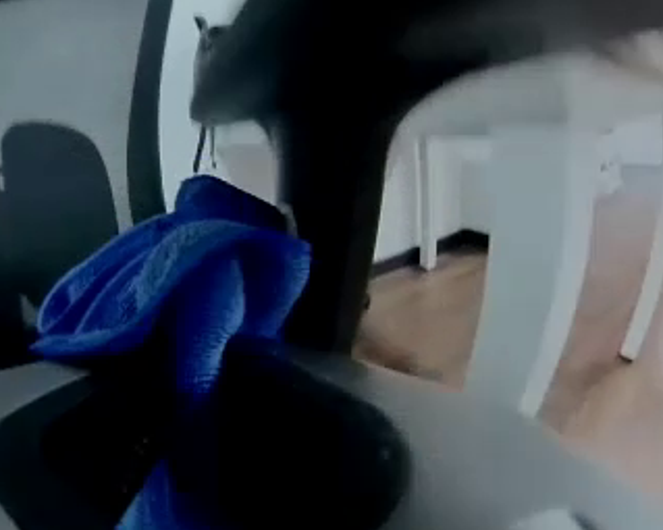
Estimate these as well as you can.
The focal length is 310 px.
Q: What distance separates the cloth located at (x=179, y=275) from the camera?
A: about 7.5 cm
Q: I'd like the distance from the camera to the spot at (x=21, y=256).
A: about 22.3 cm
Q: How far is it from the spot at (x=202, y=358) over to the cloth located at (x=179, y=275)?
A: about 2.5 cm
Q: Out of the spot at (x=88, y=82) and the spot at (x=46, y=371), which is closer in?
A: the spot at (x=46, y=371)
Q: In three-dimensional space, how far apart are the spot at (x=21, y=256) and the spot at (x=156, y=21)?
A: about 30.9 cm
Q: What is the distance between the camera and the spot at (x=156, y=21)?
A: about 23.9 cm
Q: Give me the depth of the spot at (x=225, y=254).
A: about 8.0 cm
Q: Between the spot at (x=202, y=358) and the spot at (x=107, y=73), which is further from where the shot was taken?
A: the spot at (x=107, y=73)
